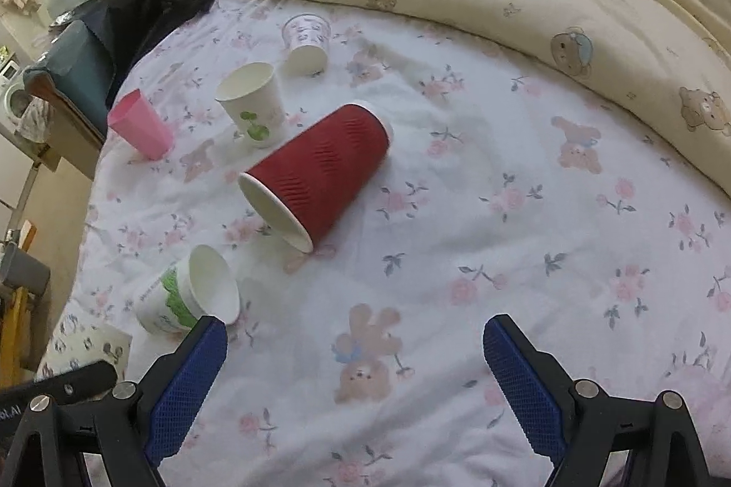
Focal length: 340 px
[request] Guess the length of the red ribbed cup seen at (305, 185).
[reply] approximately 13.6 cm
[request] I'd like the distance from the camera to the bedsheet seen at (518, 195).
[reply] approximately 26.3 cm
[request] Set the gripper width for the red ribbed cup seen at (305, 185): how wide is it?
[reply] approximately 7.0 cm
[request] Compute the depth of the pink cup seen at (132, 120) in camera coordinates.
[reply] approximately 36.1 cm
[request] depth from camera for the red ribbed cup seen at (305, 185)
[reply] approximately 24.8 cm
